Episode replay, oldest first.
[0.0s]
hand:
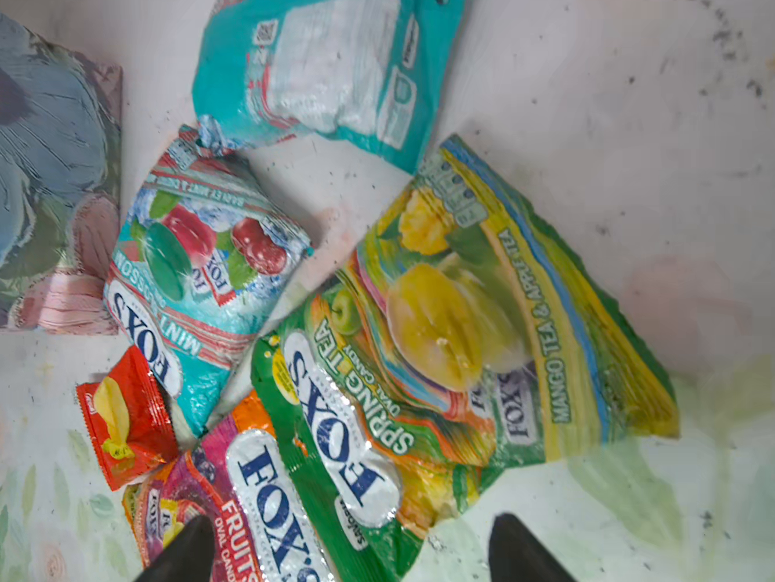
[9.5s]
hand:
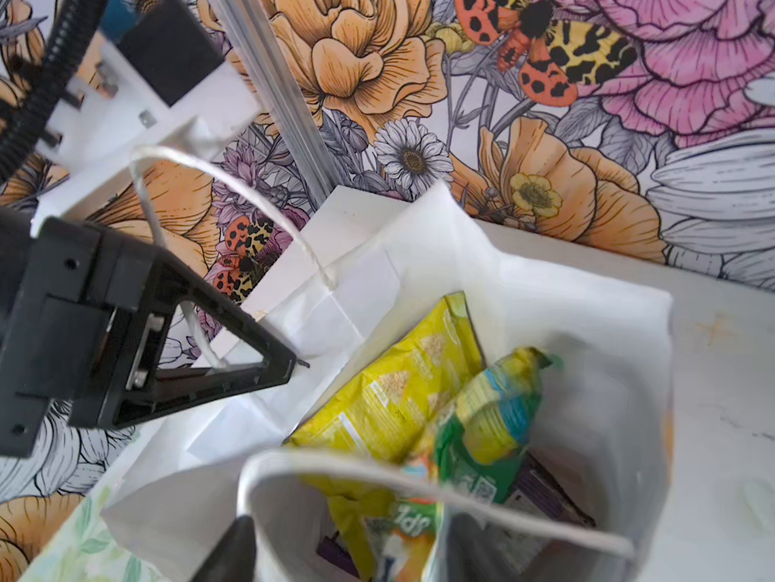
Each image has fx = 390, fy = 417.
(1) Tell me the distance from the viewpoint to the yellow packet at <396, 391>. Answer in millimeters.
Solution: 211 millimeters.
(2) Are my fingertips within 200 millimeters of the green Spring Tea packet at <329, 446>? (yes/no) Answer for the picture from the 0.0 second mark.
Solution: Yes.
